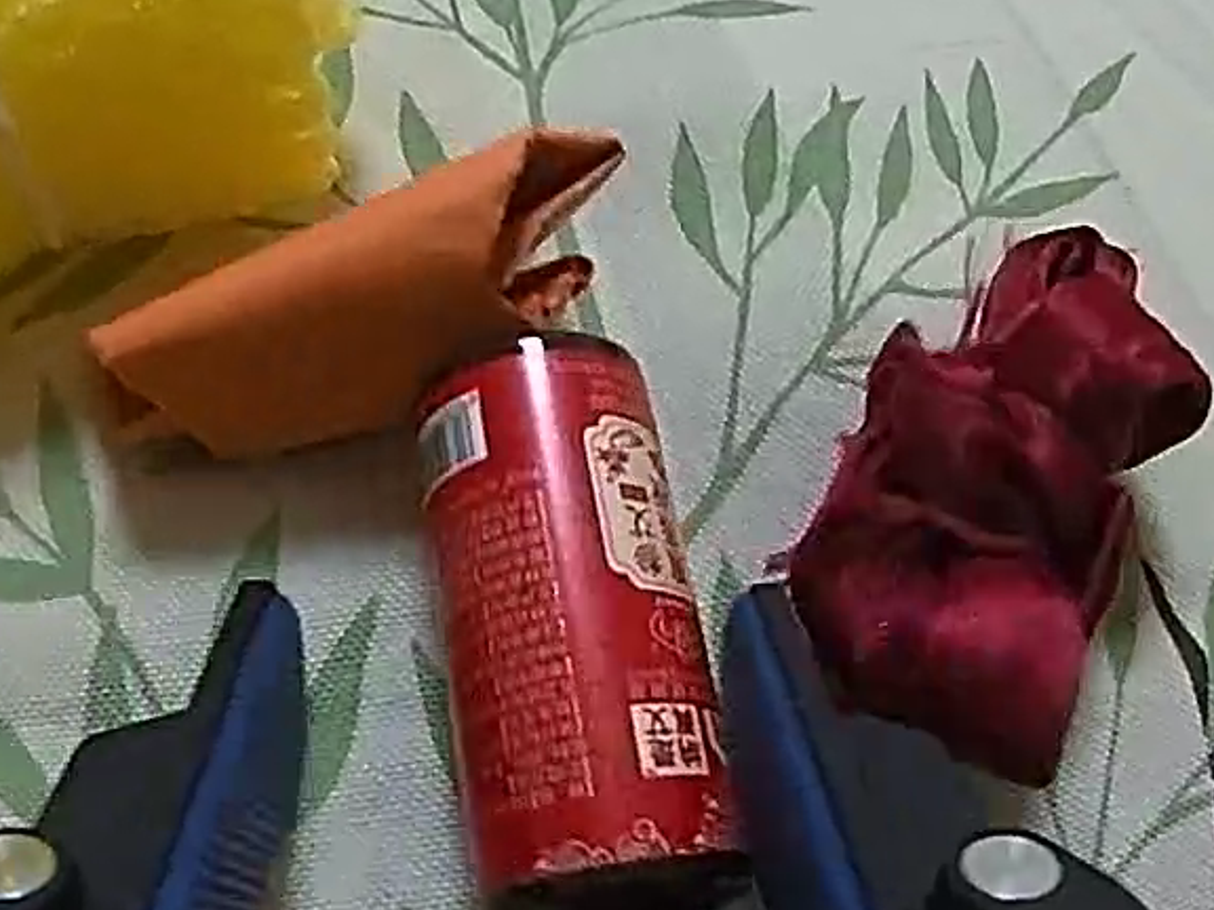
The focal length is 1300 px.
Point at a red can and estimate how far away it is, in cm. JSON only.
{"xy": [580, 687], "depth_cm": 10.1}
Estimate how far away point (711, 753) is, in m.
0.100
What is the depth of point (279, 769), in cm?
10.3
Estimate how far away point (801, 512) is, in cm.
13.6
